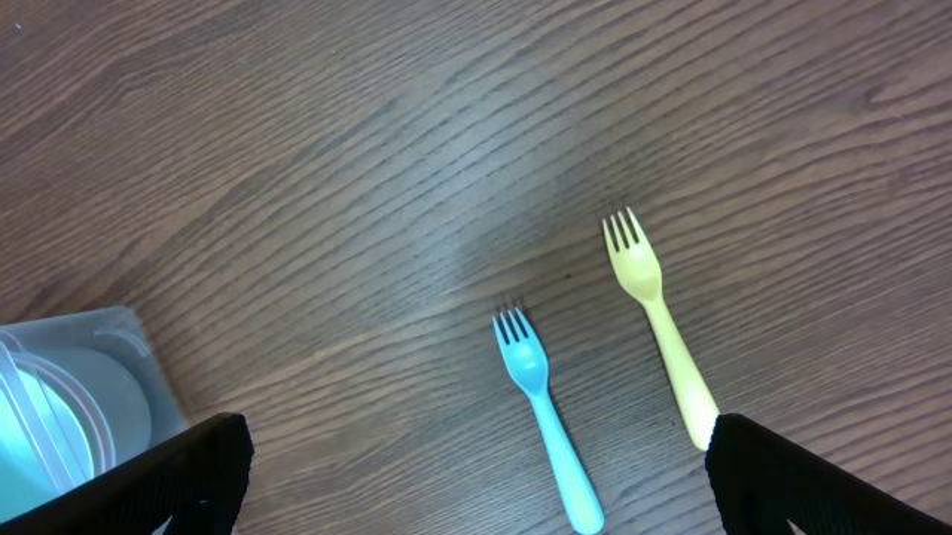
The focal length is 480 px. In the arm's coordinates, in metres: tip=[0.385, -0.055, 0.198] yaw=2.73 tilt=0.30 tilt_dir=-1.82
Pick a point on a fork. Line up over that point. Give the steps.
Fork: pixel (521, 347)
Where the gripper would land: (490, 278)
Offset right in the picture ≈ 0.020 m
Offset up in the picture ≈ -0.040 m
Picture right, in the arm's axes = (cos(yaw), sin(yaw)) = (cos(2.73), sin(2.73)) = (-0.916, 0.400)
Picture up, in the arm's axes = (-sin(yaw), cos(yaw)) = (-0.400, -0.916)
Move = offset right × picture right + offset up × picture up = 0.020 × (-0.916, 0.400) + (-0.040) × (-0.400, -0.916) = (-0.002, 0.045) m
New position = tip + move = (0.385, -0.055) + (-0.002, 0.045) = (0.383, -0.010) m
Length of the move = √((-0.002)² + 0.045²) = 0.045 m
Lined up already (within 0.02 m)? 0.045 ≥ 0.02, so no
